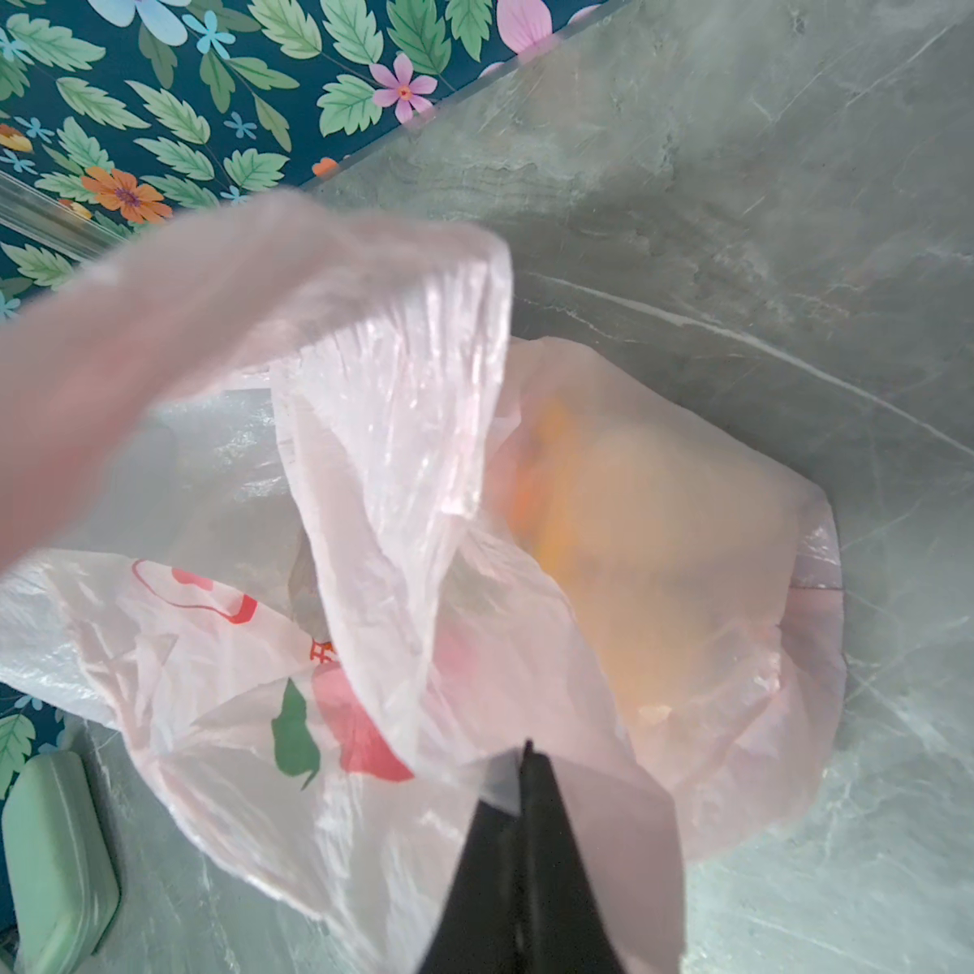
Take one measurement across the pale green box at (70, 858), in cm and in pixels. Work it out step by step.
Actual span: about 9.3 cm
Opposite edges: (6, 865), (109, 854)
Span in the image = sqrt((109 - 6)^2 + (865 - 854)^2) = 104 px
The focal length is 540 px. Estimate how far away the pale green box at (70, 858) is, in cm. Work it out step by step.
Depth = focal length * actual span / span in the image = 540 * 9.3 / 104 = 48.3 cm
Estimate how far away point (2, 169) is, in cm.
60.0
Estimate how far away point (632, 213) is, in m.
0.335
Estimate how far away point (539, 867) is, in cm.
6.4
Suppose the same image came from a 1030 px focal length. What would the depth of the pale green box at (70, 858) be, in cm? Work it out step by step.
Depth = focal length * actual span / span in the image = 1030 * 9.3 / 104 = 92.1 cm
